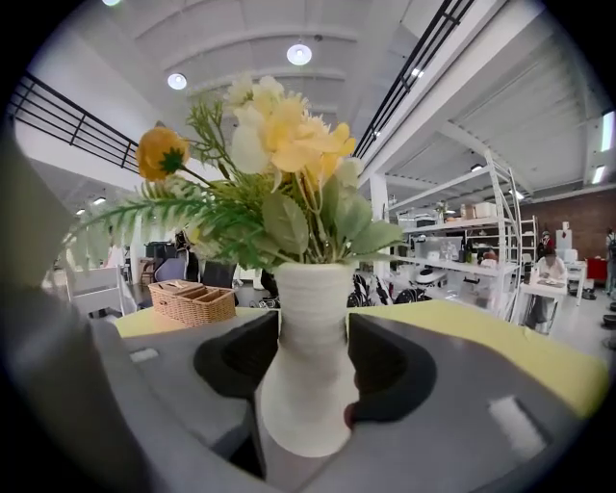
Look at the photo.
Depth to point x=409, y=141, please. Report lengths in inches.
around 61.8 inches
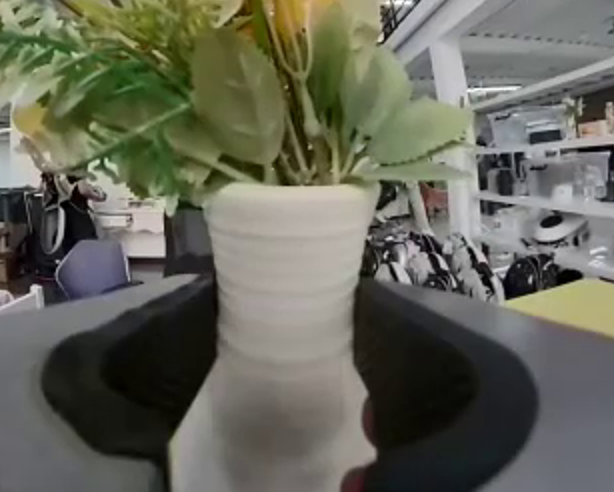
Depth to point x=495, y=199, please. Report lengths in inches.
around 100.7 inches
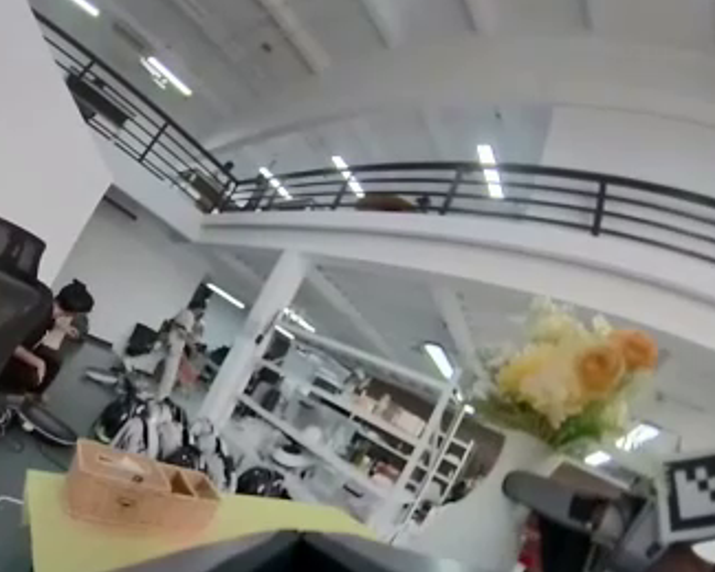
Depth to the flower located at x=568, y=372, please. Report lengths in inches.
around 9.7 inches
